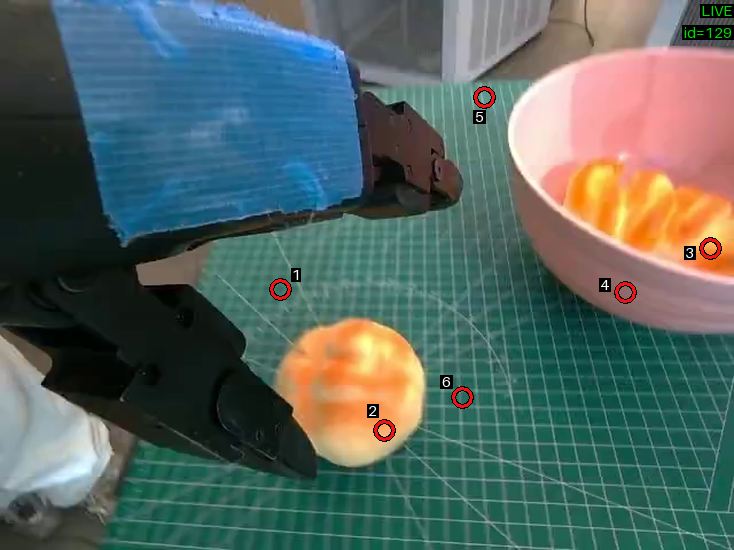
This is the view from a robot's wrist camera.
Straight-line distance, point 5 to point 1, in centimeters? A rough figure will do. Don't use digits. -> Twenty-nine centimetres
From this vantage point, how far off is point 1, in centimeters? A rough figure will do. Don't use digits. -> Thirty-two centimetres
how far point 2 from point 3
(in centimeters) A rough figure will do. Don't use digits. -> Twenty centimetres
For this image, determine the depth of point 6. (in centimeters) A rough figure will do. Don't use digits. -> Twenty-six centimetres
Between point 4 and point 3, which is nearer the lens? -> Point 4
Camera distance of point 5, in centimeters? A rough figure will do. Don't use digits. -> Forty-four centimetres
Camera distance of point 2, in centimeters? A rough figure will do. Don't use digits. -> Twenty-one centimetres
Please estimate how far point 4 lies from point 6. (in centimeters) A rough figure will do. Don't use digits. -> Ten centimetres
